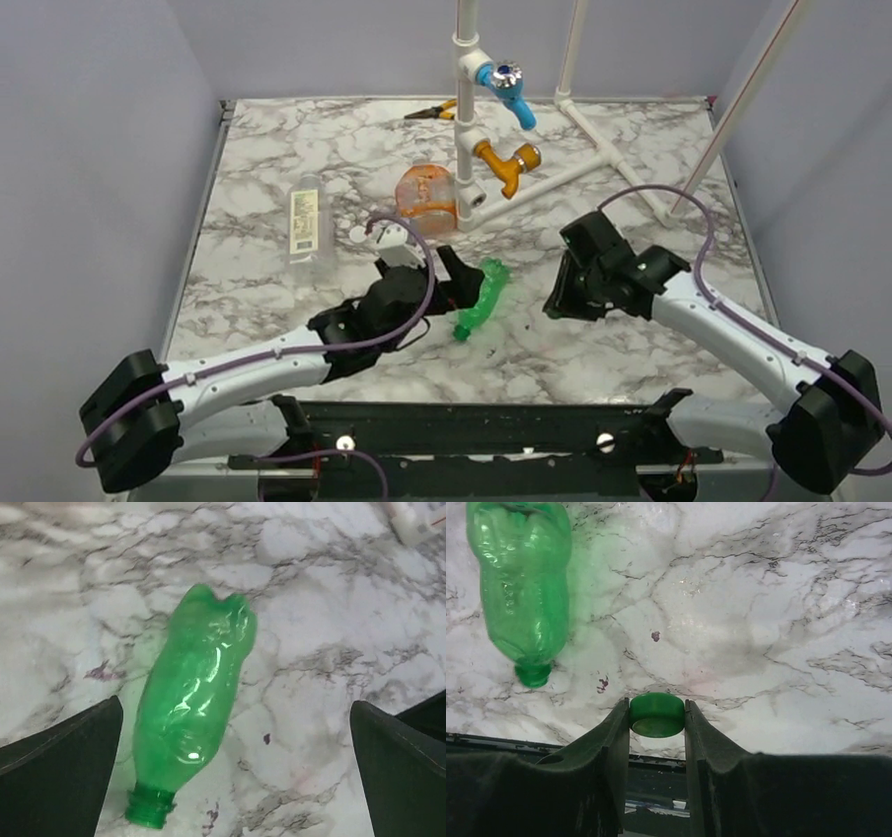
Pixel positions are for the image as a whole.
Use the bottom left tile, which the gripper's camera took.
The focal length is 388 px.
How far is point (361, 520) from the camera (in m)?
0.500
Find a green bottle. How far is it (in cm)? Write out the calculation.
Position in the image: (193, 690)
Edge pixels: (146, 826), (220, 599)
Apparent span = √((220 - 146)² + (826 - 599)²) = 239 px
Physical span ≈ 15.7 cm
Depth = focal length × physical span / apparent span = 388 × 15.7 / 239 = 25.5 cm
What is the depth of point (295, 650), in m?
0.382
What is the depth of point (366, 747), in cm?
13.2
